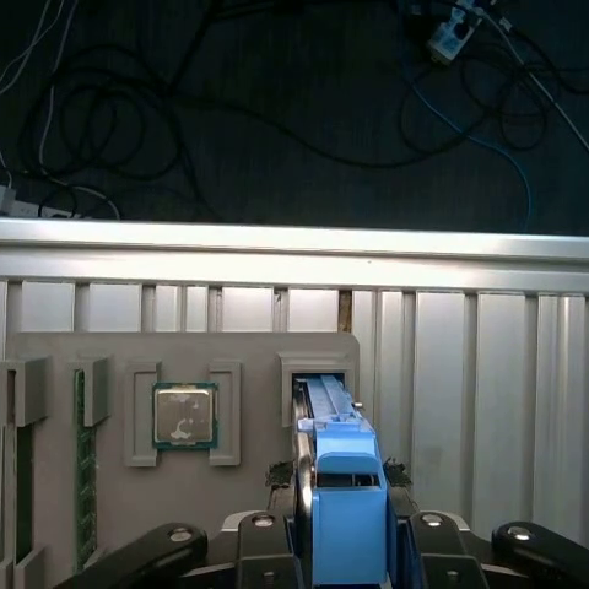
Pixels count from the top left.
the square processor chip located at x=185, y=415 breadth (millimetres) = 35
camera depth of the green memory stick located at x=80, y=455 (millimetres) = 257
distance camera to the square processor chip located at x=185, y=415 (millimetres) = 272
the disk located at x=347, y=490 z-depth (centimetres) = 13
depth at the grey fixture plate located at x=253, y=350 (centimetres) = 29
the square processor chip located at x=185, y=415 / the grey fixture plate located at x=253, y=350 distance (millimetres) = 52
